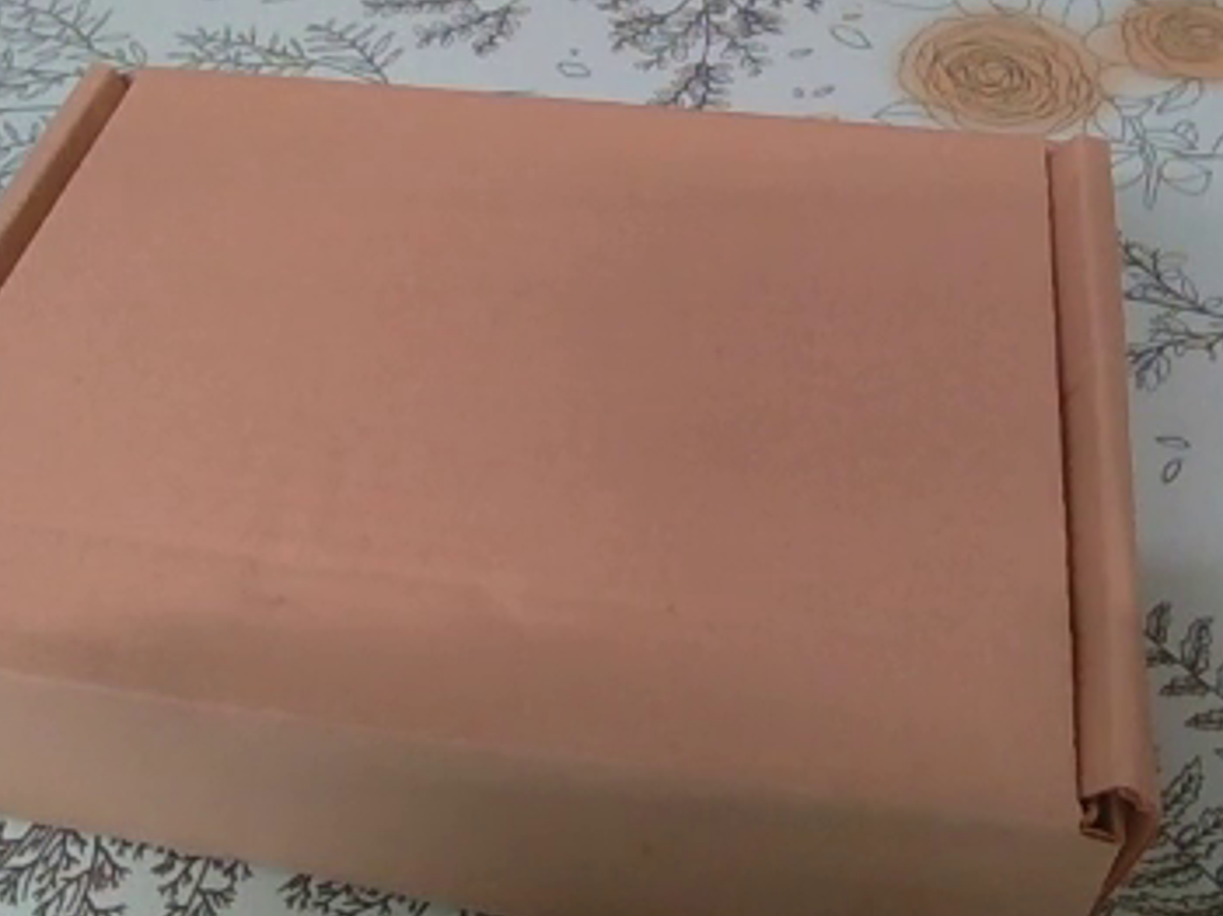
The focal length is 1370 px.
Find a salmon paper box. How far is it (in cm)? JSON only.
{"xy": [550, 512], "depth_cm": 15.6}
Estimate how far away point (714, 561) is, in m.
0.151
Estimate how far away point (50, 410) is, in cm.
16.8
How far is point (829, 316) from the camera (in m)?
0.174
